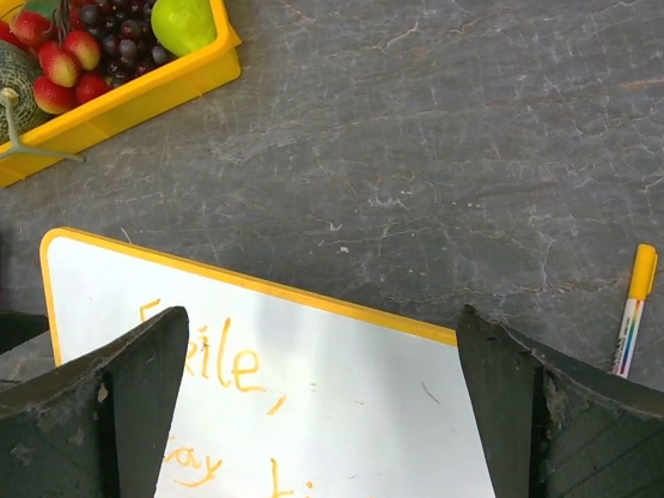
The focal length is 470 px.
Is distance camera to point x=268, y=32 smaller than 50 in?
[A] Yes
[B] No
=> A
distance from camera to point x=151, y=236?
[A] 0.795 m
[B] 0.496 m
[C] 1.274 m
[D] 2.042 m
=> B
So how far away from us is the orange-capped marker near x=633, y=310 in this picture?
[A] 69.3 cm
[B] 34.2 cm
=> B
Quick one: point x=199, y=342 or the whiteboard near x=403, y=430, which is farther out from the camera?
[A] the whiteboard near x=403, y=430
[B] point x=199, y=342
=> B
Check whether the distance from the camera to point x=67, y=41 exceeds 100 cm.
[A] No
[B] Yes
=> A
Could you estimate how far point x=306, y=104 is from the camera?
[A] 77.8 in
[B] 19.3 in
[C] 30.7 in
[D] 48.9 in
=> B
